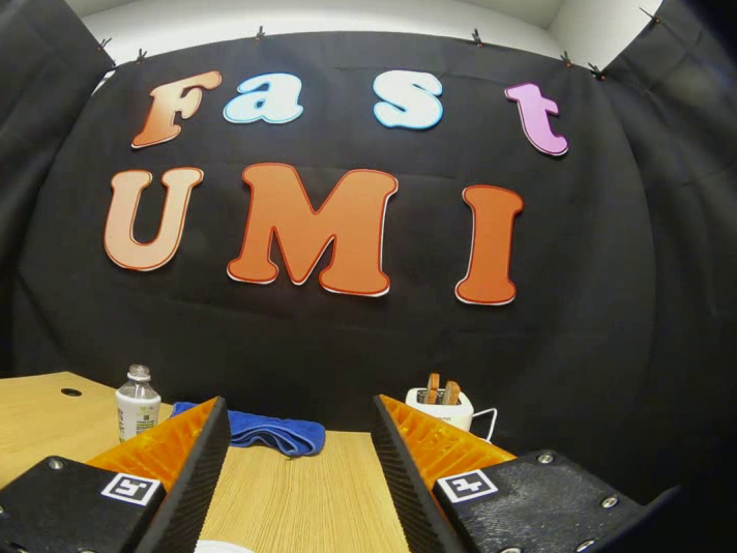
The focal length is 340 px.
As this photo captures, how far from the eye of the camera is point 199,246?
684mm

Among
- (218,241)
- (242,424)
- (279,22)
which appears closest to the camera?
(242,424)

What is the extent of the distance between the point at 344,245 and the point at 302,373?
0.335m

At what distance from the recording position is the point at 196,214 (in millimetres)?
692

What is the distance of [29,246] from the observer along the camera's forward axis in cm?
64.1

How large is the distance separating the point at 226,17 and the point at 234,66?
1.597 feet

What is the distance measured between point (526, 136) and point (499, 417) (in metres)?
0.799

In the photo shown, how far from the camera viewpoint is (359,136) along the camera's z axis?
0.741 metres

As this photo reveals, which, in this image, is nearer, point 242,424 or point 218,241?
point 242,424

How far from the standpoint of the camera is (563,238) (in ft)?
2.298

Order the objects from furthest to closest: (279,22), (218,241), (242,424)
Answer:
(279,22) → (218,241) → (242,424)

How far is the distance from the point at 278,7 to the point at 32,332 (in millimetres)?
1668

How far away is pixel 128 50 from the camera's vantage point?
0.826m

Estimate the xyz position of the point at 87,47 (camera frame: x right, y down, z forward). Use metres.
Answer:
(-1.127, -1.132, 0.656)

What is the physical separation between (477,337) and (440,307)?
0.397 ft

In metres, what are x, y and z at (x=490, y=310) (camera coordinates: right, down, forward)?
(0.278, 0.088, 0.709)

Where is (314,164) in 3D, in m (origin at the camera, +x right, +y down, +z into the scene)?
(-0.121, -0.301, 0.729)

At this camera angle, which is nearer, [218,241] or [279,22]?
[218,241]

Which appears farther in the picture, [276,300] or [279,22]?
[279,22]

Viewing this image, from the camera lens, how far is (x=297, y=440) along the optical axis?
577mm

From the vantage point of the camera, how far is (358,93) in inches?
29.95

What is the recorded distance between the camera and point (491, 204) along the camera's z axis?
28.00 inches

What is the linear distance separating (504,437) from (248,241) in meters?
0.826
